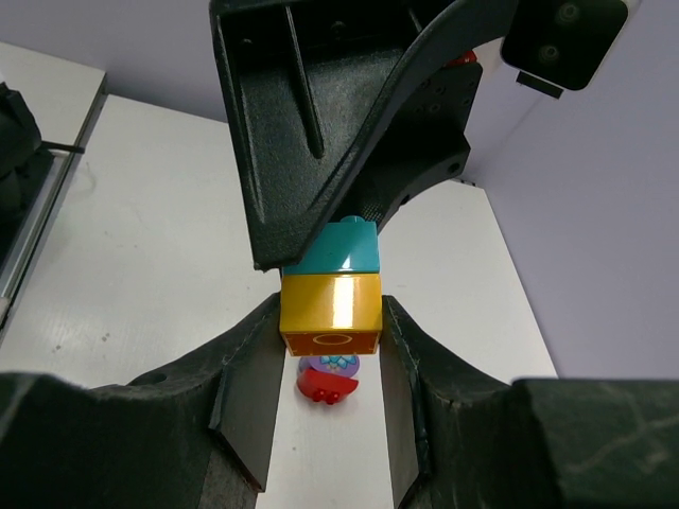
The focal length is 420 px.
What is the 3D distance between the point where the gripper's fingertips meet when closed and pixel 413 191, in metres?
0.07

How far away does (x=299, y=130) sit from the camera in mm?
119

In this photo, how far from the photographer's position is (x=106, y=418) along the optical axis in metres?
0.04

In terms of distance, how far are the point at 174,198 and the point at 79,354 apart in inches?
9.07

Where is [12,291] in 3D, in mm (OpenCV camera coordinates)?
(-335, 38, 411)

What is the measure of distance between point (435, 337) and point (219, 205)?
352 mm

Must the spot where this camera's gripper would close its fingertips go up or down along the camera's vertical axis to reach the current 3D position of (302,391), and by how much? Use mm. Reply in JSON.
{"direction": "down", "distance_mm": 135}

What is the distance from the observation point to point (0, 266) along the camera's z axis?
1.371 feet

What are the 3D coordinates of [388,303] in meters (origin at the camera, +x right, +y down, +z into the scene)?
(0.013, 0.016, 0.132)

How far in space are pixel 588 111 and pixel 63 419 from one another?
0.78 meters

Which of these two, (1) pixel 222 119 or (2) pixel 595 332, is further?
(1) pixel 222 119

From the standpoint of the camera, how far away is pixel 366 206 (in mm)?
176

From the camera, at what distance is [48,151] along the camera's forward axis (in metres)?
0.51

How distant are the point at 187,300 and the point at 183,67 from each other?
390 millimetres

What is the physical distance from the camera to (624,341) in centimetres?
55.1

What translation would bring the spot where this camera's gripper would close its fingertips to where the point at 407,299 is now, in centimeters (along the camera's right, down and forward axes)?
(9.2, 4.9, 45.4)

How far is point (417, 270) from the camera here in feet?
2.12

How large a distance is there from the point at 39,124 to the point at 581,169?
78.0 cm

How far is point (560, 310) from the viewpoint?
65.2 centimetres

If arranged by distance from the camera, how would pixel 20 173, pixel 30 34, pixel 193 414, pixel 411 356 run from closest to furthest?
pixel 193 414, pixel 411 356, pixel 20 173, pixel 30 34

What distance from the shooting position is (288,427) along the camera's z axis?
0.43m

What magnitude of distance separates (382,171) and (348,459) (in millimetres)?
360

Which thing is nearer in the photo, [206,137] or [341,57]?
[341,57]

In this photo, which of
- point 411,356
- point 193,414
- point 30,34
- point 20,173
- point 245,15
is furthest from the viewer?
point 30,34

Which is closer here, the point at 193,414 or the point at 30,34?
the point at 193,414

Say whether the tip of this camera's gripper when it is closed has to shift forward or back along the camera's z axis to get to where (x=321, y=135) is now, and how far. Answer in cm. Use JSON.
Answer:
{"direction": "back", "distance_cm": 3.1}

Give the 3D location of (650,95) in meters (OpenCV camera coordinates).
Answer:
(0.418, -0.216, 0.569)
